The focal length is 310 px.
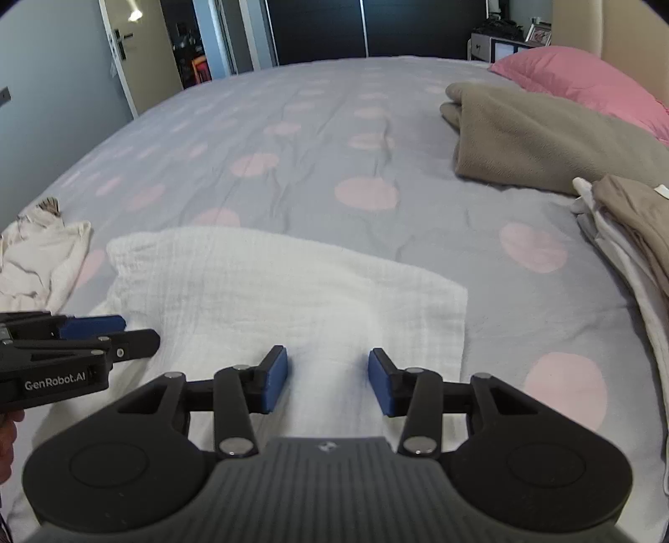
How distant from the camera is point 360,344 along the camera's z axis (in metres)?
0.14

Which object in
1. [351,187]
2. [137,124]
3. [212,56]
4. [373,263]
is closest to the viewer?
[373,263]

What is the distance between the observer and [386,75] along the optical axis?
0.79 metres

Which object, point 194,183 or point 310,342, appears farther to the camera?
point 194,183

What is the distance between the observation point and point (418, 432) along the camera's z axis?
6.2cm

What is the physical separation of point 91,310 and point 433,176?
15.91 inches

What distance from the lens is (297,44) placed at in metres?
1.80

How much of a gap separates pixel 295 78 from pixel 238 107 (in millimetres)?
309

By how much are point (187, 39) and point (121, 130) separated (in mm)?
3254

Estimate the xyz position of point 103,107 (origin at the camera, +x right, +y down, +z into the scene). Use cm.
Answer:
(-145.3, -112.0, 137.5)

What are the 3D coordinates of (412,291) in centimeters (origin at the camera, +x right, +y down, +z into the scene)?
(4.1, 0.5, 15.4)

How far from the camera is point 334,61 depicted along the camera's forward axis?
1.11 meters

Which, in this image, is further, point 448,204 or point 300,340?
point 448,204

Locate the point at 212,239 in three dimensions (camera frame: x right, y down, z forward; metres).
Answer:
(-0.079, -0.028, 0.197)

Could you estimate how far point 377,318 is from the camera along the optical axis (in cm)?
14.7

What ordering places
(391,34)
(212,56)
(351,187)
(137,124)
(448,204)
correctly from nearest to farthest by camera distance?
(448,204) → (351,187) → (137,124) → (391,34) → (212,56)

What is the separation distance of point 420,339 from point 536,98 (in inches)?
17.38

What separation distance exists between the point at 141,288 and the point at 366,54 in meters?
2.30

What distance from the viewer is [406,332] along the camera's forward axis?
0.14m

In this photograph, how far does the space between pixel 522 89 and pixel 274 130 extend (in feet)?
2.59

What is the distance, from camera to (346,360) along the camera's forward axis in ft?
0.43

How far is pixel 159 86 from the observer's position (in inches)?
69.21

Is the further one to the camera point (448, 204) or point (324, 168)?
point (324, 168)
